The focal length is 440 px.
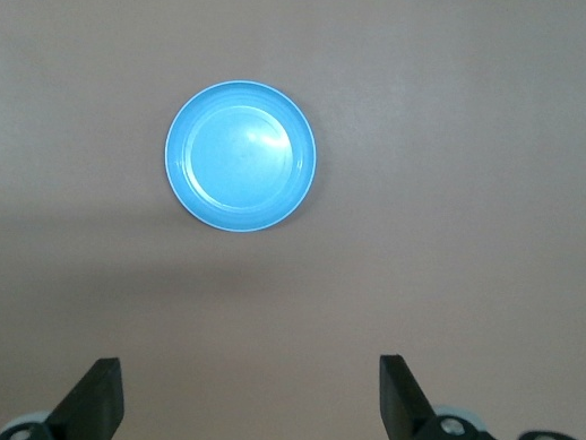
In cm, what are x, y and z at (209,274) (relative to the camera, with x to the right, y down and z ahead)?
(-11.7, 7.6, 61.3)

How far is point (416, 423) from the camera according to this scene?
4.55 inches

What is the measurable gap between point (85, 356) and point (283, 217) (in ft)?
1.151

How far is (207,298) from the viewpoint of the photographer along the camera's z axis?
2.025ft

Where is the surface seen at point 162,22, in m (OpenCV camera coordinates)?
(-0.174, -0.264, 0.566)

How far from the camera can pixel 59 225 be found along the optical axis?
0.598 m

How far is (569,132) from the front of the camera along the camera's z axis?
0.600 meters

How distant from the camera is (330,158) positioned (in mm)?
597

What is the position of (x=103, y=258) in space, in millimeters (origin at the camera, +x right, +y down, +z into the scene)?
(-265, 54, 606)

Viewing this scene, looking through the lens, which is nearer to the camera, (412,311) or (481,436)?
(481,436)

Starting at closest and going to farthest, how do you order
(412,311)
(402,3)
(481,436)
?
(481,436)
(402,3)
(412,311)

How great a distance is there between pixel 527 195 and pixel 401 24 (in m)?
0.292

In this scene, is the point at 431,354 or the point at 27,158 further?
the point at 431,354

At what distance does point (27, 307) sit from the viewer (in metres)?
0.612

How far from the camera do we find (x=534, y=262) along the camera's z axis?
2.046 ft

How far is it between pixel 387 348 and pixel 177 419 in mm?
321

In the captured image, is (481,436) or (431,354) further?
(431,354)

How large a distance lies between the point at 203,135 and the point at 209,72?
0.084m

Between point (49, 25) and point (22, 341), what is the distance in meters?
0.442

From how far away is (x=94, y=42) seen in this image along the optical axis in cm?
56.7

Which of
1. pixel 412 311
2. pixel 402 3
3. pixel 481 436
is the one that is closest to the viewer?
pixel 481 436

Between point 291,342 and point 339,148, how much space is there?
28.0cm

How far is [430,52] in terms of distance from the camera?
1.906 feet
